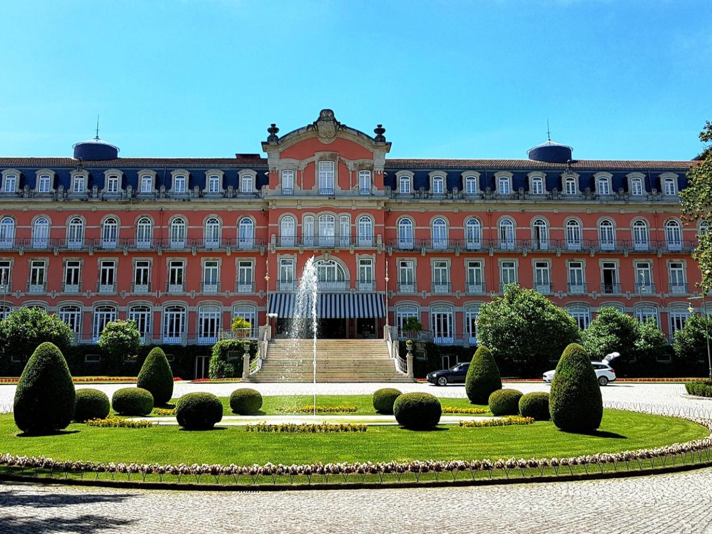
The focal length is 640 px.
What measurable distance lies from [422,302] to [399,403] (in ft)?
93.2

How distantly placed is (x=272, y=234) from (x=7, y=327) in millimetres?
16431

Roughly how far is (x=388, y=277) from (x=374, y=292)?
6.16ft

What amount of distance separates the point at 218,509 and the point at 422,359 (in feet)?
95.8

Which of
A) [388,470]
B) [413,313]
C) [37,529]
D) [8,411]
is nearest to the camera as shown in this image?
[37,529]

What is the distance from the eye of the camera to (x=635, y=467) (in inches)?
411

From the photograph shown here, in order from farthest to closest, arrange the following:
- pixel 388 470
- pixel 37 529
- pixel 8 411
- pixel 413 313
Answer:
1. pixel 413 313
2. pixel 8 411
3. pixel 388 470
4. pixel 37 529

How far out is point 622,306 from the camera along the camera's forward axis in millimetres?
43233

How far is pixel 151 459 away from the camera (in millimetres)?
10741

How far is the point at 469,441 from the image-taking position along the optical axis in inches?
500

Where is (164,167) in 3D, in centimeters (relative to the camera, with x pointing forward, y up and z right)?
(4503, 702, -1352)

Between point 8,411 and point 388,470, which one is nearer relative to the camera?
point 388,470

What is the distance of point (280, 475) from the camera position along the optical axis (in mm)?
9708

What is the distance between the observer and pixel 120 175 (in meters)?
44.5

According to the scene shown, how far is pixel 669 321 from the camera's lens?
43158mm

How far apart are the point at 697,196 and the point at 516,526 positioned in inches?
929

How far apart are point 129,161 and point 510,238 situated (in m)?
27.5

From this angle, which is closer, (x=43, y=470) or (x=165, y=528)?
(x=165, y=528)

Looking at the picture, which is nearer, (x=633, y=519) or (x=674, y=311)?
(x=633, y=519)

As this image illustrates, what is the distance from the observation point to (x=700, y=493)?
8.81 metres

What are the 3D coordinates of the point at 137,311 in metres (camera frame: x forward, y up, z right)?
(41.98, -2.95, -14.41)

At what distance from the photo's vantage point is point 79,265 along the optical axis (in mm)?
42617

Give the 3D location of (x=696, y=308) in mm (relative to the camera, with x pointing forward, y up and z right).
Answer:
(42984, -2732, 22401)
